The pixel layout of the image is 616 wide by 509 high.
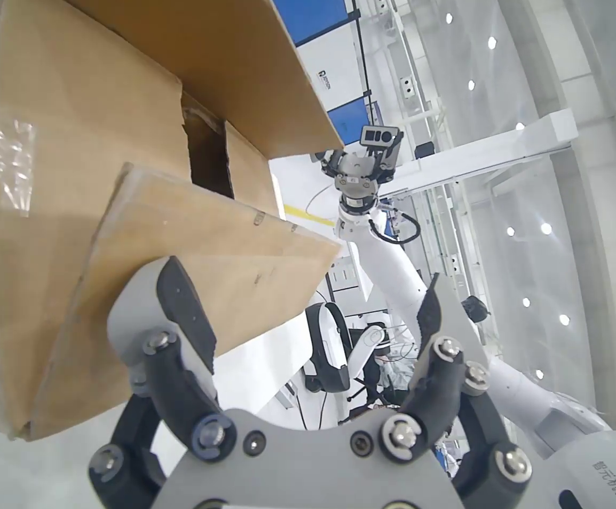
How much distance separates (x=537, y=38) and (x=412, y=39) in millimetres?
2767

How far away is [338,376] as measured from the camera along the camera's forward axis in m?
1.772

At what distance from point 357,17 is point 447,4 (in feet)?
19.846

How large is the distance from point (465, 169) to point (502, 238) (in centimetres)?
259.9

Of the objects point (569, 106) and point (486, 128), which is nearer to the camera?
point (569, 106)

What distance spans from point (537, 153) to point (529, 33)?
2.682 meters

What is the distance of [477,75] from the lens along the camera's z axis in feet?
20.314

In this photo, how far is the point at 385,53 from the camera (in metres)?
5.932

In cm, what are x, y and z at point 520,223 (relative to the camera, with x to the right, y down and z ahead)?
(598.8, -86.6, 695.4)

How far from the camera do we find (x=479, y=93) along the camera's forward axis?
20.608ft

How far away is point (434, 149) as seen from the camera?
21.464ft

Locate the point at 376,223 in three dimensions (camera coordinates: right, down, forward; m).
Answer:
(0.131, -0.059, 0.487)

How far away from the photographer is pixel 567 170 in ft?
18.315

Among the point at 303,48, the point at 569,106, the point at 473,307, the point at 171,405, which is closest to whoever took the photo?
the point at 171,405

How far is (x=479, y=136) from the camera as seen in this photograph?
6.462m

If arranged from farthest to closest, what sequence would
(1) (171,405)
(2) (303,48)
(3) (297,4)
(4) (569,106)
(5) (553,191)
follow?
(5) (553,191), (4) (569,106), (2) (303,48), (3) (297,4), (1) (171,405)

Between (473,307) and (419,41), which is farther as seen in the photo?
(419,41)

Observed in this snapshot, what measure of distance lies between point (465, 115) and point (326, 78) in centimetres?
527.6

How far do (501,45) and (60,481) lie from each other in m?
8.959

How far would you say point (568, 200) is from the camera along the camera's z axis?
5.652m

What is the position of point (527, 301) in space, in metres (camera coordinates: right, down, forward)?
(6.142, 1.324, 6.800)

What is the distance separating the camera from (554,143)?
5.093m
